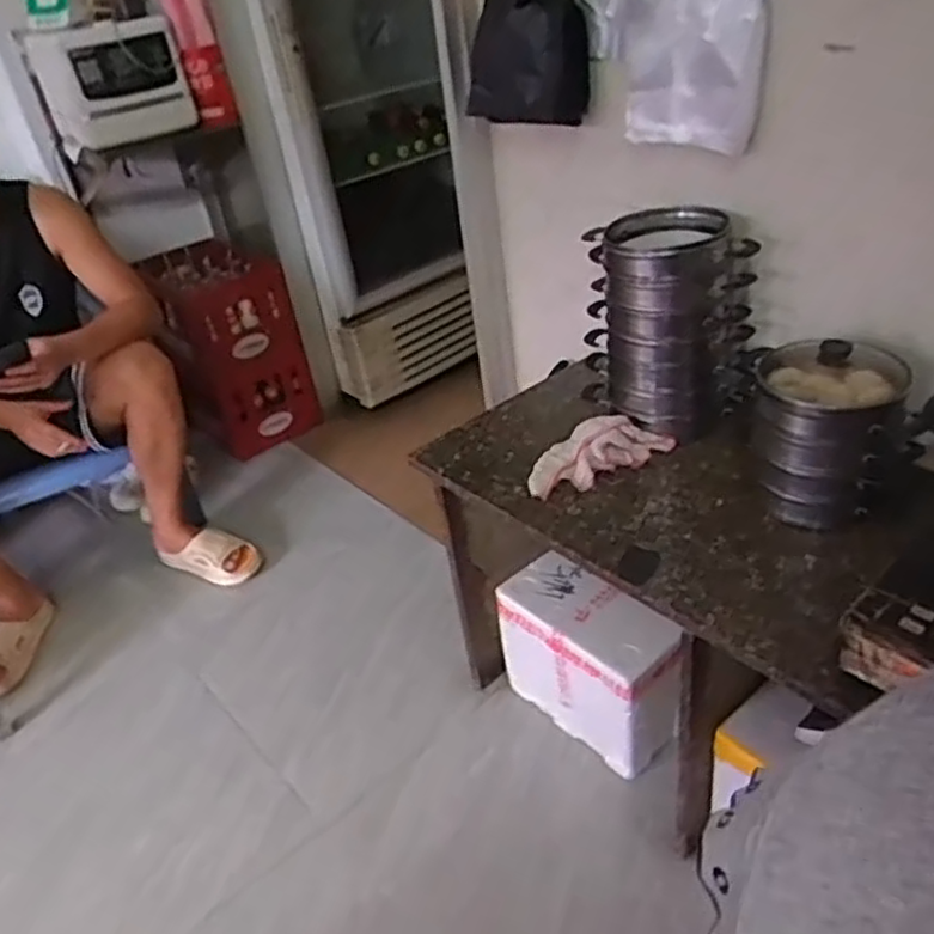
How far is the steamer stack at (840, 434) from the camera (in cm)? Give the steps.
Endpoints: (829, 339), (829, 529)
Physical size: about 24.1 cm
Size in pixels = 529 - 339 = 190 px
Focal length: about 820 px
Depth = focal length * physical size / size in pixels = 820 * 24.1 / 190 = 104.0 cm
